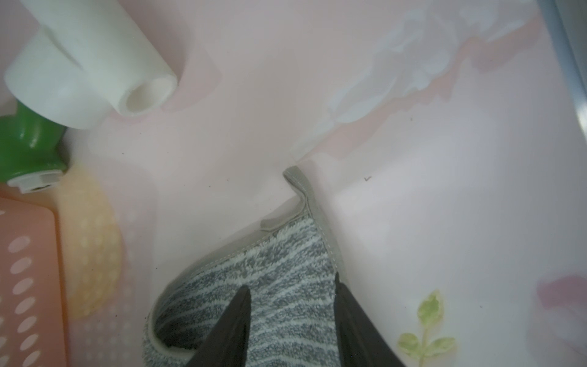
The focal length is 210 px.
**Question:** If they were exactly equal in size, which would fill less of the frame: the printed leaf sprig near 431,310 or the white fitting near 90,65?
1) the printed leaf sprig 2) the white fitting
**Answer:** 1

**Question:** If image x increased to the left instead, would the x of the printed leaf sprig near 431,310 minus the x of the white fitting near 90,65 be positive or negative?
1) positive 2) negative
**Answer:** 2

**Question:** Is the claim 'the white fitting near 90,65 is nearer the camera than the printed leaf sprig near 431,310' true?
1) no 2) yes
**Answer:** 2

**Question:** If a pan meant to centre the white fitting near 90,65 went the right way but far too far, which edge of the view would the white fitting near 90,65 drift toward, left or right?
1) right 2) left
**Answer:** 1

